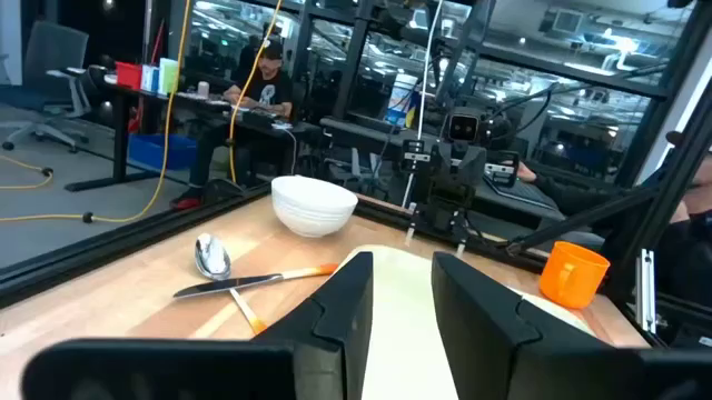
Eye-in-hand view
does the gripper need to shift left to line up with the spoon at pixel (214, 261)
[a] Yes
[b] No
[a] Yes
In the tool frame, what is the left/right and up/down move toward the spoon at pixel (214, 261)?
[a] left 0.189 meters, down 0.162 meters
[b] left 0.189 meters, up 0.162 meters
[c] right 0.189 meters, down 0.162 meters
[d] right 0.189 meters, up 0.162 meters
[a] left 0.189 meters, down 0.162 meters
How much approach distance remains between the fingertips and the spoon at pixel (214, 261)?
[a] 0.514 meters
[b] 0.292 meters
[b] 0.292 meters
